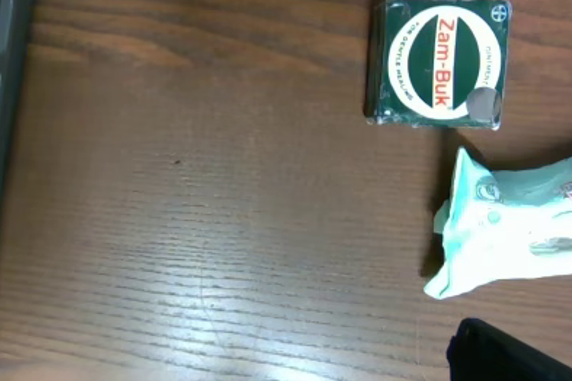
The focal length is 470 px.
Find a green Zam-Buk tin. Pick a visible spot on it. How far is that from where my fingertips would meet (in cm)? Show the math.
Where the fingertips would meet: pixel (213, 347), depth ~ 9.5 cm
Green Zam-Buk tin: pixel (438, 47), depth ~ 23.3 cm
Ahead = object depth - fingertip depth = 23.3 - 9.5 = 13.8 cm
Right of the fingertips ~ 11.0 cm
Down from the fingertips ~ -10.0 cm
Straight-line distance = sqrt(ahead**2 + right**2 + down**2) = sqrt(13.8**2 + 11.0**2 + (-10.0)**2) = 20.3 cm
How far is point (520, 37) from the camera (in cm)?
25.2
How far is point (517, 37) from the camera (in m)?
0.252
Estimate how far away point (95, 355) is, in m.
0.285
